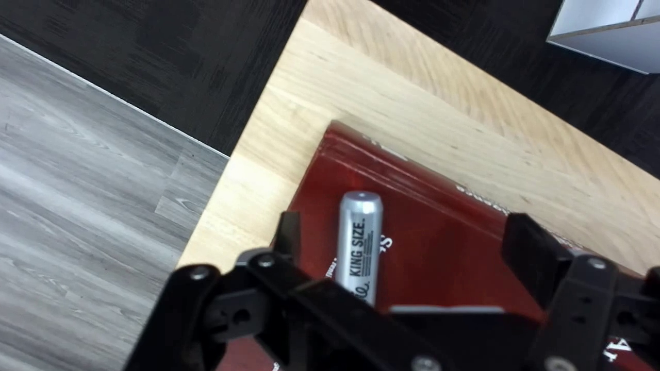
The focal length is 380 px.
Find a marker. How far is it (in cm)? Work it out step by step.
Pixel: (359, 247)
Edges: (337, 246), (380, 249)
Size in the image = sqrt((380 - 337)**2 + (249 - 246)**2) = 43 px
Real size ~ 2.1 cm
Distance = focal length * real size / size in the image = 380 * 2.1 / 43 = 18.6 cm
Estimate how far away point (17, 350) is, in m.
1.344
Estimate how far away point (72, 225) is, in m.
1.205
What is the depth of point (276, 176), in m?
0.231
